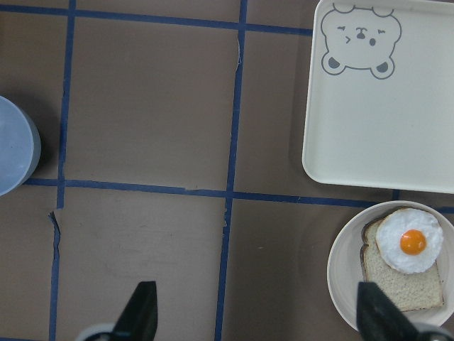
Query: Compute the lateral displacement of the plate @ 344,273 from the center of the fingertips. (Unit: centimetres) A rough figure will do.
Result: right by 15
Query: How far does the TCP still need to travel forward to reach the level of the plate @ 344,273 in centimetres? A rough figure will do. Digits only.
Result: 30
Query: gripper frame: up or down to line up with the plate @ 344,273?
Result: down
